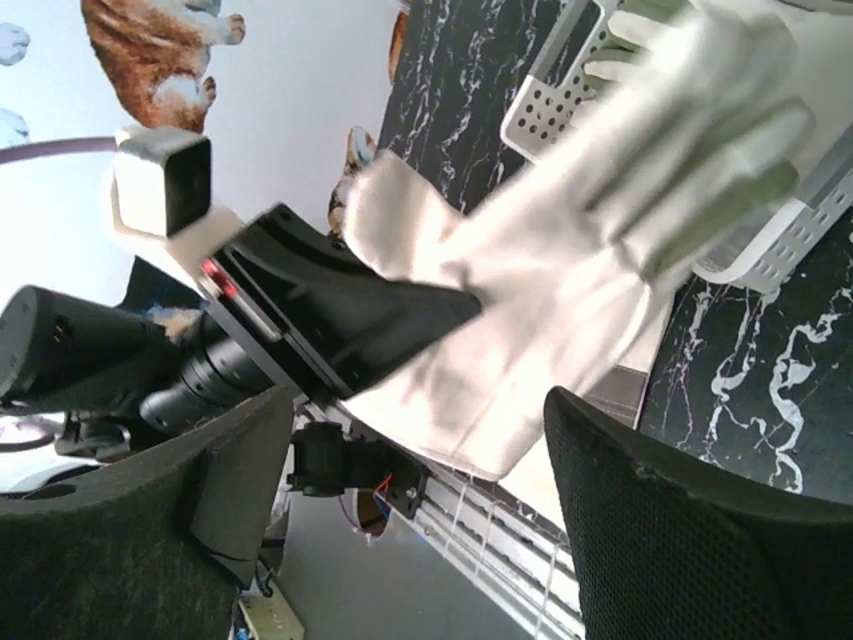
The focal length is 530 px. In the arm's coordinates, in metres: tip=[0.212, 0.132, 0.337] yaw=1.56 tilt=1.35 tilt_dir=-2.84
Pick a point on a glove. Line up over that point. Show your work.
Glove: pixel (573, 256)
Where the gripper would land: (828, 453)
Gap right in the picture: about -0.016 m
Gap up in the picture: about 0.078 m
Picture right, in the arm's axes = (cos(yaw), sin(yaw)) = (cos(1.56), sin(1.56)) = (0.011, 1.000)
Picture up, in the arm's axes = (-sin(yaw), cos(yaw)) = (-1.000, 0.011)
Move = gap right * picture right + gap up * picture up = -0.016 * (0.011, 1.000) + 0.078 * (-1.000, 0.011) = (-0.078, -0.015) m
New position = tip + move = (0.212, 0.132) + (-0.078, -0.015) = (0.134, 0.117) m
Length of the move = sqrt((-0.078)^2 + (-0.015)^2) = 0.079 m
Lined up before the move (within 0.02 m)? 0.079 >= 0.02, so no
